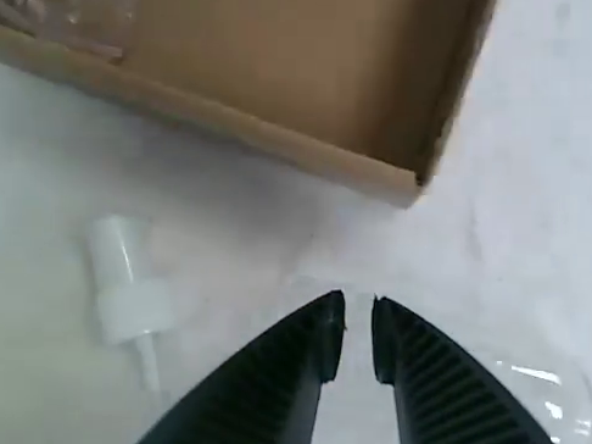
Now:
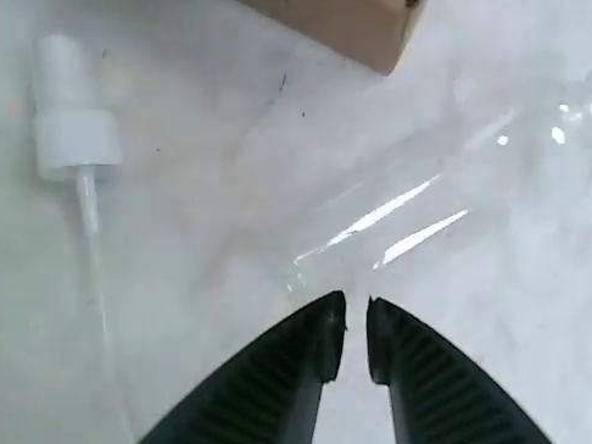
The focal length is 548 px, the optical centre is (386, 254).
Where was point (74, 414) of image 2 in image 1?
out of view
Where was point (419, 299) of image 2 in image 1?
hidden
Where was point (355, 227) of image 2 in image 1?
hidden
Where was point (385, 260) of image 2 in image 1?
hidden
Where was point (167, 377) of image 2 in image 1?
out of view
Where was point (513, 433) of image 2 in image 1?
on the gripper
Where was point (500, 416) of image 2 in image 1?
on the gripper
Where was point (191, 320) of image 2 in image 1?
out of view
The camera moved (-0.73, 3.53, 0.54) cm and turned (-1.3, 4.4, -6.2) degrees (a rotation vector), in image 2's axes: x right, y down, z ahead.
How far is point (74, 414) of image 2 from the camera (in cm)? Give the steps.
In image 1: out of view, so can't triangulate
Estimated depth ≈ 18.2 cm
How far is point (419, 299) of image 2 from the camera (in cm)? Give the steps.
In image 1: hidden, so can't triangulate
Estimated depth ≈ 18.8 cm
